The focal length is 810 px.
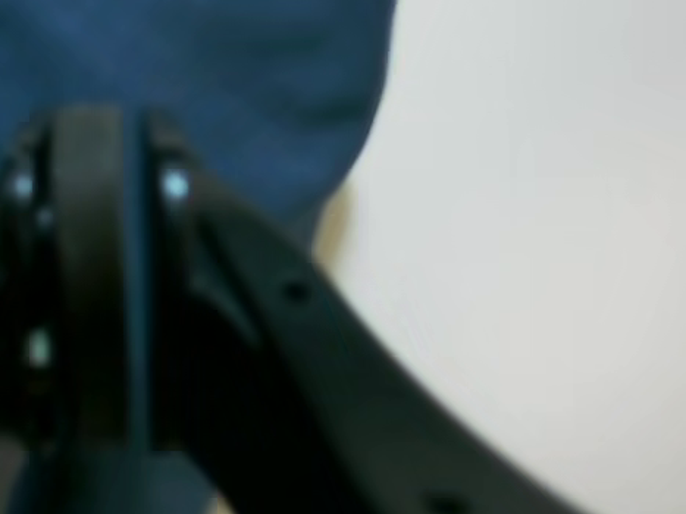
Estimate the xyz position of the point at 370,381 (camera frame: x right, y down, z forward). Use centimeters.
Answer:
(0.2, 1.1, 7.3)

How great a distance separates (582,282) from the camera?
0.804 feet

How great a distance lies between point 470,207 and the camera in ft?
0.781

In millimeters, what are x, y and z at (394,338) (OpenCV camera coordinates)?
(11, 21, 218)

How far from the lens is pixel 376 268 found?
0.221 metres

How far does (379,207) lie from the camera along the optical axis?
0.227m

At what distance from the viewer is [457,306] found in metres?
0.228

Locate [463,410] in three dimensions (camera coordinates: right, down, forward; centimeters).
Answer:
(2.8, 3.9, 22.0)

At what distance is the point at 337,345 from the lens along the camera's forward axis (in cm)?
7.7

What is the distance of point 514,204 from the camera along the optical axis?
0.244m

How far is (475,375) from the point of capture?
0.225 meters

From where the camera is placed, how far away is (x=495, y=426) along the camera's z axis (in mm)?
223
